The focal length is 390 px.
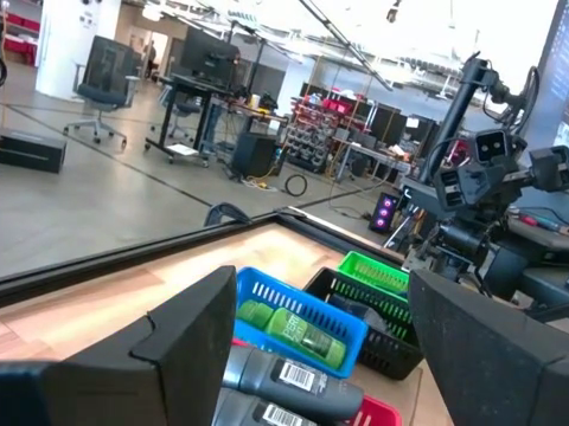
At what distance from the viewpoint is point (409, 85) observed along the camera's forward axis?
445.7cm

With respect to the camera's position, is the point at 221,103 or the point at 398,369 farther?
the point at 221,103

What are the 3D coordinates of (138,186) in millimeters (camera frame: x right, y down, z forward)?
(-1129, -206, 2975)

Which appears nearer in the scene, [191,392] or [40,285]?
[191,392]

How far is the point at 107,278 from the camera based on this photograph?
415 mm

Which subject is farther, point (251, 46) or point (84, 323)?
point (251, 46)

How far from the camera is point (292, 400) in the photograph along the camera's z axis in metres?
0.259

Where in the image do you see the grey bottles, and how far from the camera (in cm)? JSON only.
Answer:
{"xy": [286, 385], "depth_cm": 26.3}

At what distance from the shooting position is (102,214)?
2342mm

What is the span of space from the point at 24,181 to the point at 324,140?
9.308ft

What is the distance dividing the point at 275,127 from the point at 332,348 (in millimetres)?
4155

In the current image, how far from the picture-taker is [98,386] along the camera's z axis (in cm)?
4.3

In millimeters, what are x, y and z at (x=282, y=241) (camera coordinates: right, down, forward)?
(-3, 51, 674)

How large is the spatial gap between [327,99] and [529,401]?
4.419 m

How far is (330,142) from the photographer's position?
429.2 cm

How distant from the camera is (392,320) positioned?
19.63 inches

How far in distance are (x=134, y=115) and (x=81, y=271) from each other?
504.8 centimetres

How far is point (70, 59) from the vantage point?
4.166 m
